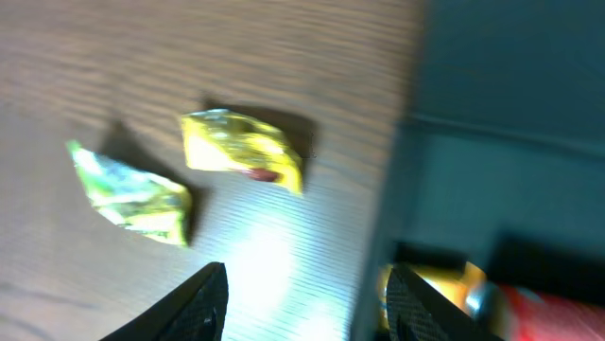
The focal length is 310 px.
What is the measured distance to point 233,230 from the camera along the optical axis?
274 millimetres

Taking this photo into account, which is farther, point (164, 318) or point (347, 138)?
point (347, 138)

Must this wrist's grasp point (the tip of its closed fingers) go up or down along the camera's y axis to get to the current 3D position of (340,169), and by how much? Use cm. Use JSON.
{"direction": "up", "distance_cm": 3.5}

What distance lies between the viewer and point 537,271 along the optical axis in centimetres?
22.8

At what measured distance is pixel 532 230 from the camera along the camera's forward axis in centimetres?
22.5

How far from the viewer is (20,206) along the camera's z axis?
32.0 centimetres

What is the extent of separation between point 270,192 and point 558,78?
8.95 inches

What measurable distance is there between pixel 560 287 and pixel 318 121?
8.66 inches

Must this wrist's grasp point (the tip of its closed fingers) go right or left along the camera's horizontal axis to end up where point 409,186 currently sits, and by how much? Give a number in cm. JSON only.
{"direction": "right", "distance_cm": 8.2}

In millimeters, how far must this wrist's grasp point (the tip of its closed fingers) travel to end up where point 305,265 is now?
175

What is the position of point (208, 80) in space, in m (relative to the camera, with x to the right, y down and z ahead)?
(-0.083, -0.078, 0.262)

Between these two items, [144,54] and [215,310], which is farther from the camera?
[144,54]

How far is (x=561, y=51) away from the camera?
209 mm

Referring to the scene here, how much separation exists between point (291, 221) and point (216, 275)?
0.581 ft

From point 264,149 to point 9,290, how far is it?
13.71 inches

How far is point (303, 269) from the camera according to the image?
0.265 m

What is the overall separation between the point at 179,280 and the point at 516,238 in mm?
291

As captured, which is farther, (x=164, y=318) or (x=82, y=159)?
(x=82, y=159)

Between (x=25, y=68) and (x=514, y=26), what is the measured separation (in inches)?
16.91

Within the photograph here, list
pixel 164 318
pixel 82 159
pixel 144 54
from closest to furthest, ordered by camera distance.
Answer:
pixel 164 318 < pixel 82 159 < pixel 144 54

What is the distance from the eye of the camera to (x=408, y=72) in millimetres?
230

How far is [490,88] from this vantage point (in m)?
0.220

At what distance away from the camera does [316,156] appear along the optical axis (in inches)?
9.89

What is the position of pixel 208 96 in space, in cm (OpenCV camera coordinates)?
(-8.4, -6.5, 26.4)

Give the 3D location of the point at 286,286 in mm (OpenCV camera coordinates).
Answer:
(-16, 101, 270)

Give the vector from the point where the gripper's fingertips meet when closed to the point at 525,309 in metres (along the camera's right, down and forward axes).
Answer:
(0.132, 0.049, 0.087)

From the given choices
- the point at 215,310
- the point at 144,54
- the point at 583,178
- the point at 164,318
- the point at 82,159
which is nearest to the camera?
the point at 164,318
